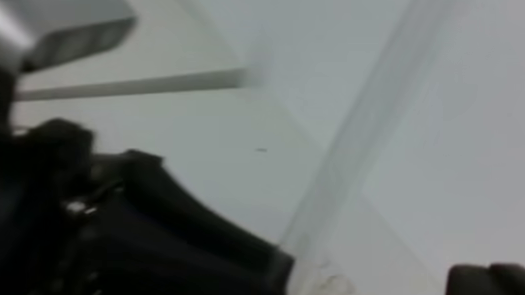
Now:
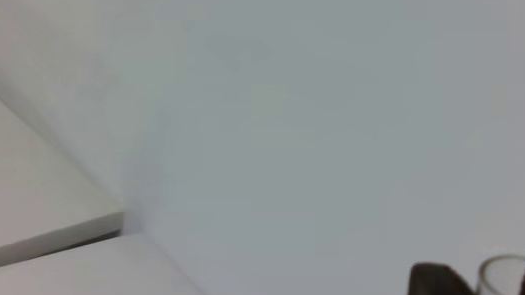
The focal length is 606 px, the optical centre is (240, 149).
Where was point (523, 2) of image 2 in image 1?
out of view
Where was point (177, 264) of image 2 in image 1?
[285, 116]
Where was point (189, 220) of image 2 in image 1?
[301, 72]
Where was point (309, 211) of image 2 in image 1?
[424, 53]
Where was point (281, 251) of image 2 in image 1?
[390, 96]
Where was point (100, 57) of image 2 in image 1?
out of view
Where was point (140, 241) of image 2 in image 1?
[252, 95]
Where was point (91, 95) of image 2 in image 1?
out of view
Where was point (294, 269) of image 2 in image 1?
[401, 113]
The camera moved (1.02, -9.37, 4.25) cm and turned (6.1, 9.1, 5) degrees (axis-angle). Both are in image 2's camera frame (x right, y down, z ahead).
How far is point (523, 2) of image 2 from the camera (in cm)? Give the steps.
Match in image 1: out of view, so can't triangulate
Estimated depth ≈ 38.7 cm
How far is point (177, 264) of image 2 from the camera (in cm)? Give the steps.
Match in image 1: (285, 116)
Lens distortion: small
Without the rotation = (285, 116) rotated by (-6.1, -9.1, -5) degrees = (188, 181)
Disparity in y = 181 - 264 = -83 px
Pixels from centre = 181 - 149 = 32 px
Depth = (focal length · move down - pixels from centre · move ahead) / disparity = (606 · (-9.37) - 32 · 4.25) / (-83) = (-5678.22 - 136) / (-83) = -5814.22 / (-83) = 70.1 cm
